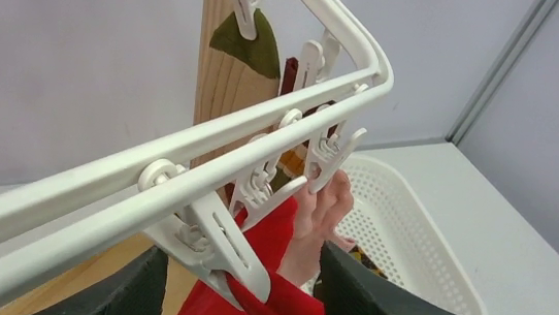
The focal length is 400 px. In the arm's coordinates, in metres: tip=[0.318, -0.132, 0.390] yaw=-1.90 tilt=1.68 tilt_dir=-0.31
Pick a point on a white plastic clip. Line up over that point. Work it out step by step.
White plastic clip: at (205, 242)
Where the gripper would land: (240, 250)
Error right in the picture ≈ -0.013 m
Error up in the picture ≈ 0.004 m
Picture right, in the arm's axes = (cos(yaw), sin(yaw)) = (cos(-1.90), sin(-1.90)) = (-0.323, -0.946)
Picture up, in the arm's axes = (-sin(yaw), cos(yaw)) = (0.946, -0.323)
Move = error right · picture right + error up · picture up = -0.013 · (-0.323, -0.946) + 0.004 · (0.946, -0.323) = (0.008, 0.011) m
New position = tip + move = (0.318, -0.132) + (0.008, 0.011) = (0.326, -0.121) m
Distance to move = √(0.008² + 0.011²) = 0.014 m
Lined up to begin with (within 0.02 m)? 0.014 < 0.02, so yes
